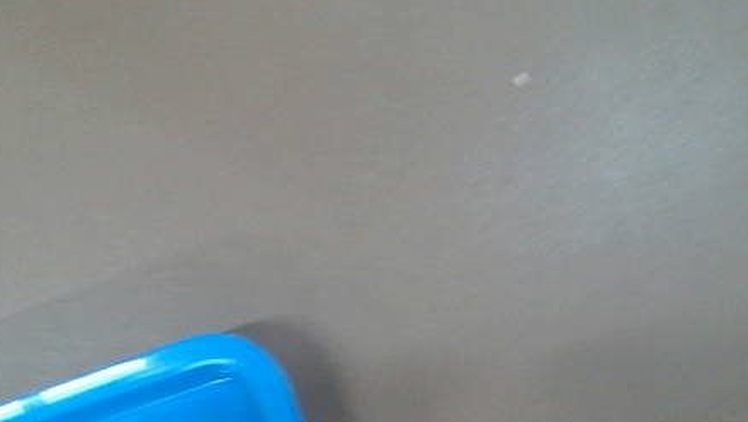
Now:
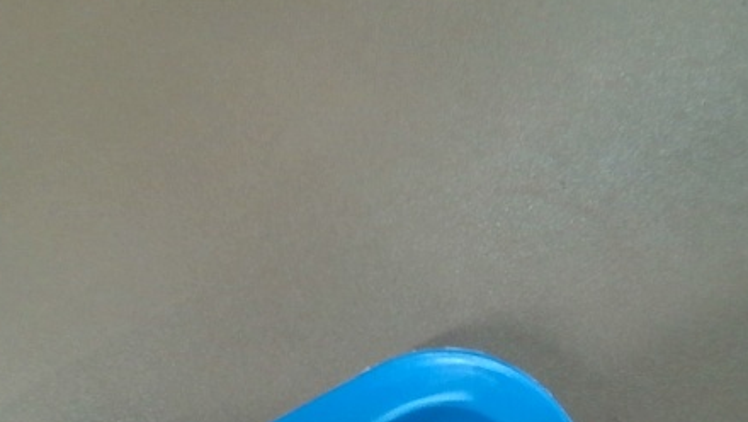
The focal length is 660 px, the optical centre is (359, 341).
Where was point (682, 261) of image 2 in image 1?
[389, 301]
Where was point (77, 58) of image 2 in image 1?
[52, 113]
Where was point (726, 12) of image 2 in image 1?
[443, 153]
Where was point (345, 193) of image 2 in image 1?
[198, 224]
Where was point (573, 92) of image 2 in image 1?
[342, 187]
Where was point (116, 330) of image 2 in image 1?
[54, 283]
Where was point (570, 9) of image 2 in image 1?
[349, 134]
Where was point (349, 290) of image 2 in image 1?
[191, 283]
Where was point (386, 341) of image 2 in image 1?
[208, 317]
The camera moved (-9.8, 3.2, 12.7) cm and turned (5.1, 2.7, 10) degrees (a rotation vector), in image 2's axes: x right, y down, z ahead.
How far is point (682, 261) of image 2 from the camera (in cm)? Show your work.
Same point in image 1: (389, 301)
Lens distortion: small
Corrected for the turn = (389, 301) rotated by (-5.1, -2.7, -10) degrees = (356, 358)
Disparity in x = 356 - 682 = -326 px
Pixels from centre = 356 - 359 = -3 px
Depth = (focal length * move right - pixels from centre * move ahead) / disparity = (660 * (-9.8) - (-3) * 12.7) / (-326) = (-6468 - (-38.1)) / (-326) = -6429.9 / (-326) = 19.7 cm
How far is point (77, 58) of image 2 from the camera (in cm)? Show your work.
Same point in image 1: (52, 113)
Lens distortion: small
Corrected for the turn = (52, 113) rotated by (-5.1, -2.7, -10) degrees = (-9, 231)
Disparity in y = 231 - 58 = 173 px
Pixels from centre = 231 - 341 = -110 px
Depth = (focal length * move down - pixels from centre * move ahead) / disparity = (660 * 3.2 - (-110) * 12.7) / 173 = (2112 - (-1397)) / 173 = 3509 / 173 = 20.3 cm
